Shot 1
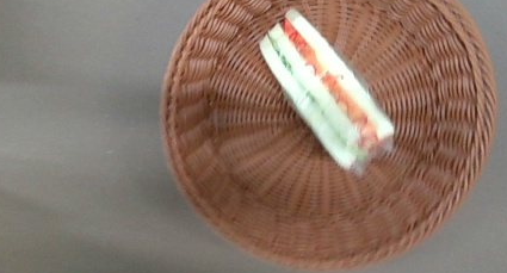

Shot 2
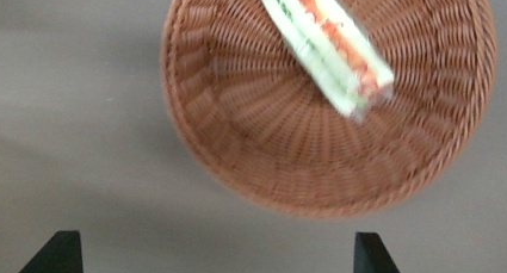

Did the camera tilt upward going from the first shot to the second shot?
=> No.
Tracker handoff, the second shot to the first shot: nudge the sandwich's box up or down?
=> Down.
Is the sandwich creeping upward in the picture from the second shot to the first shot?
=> No.
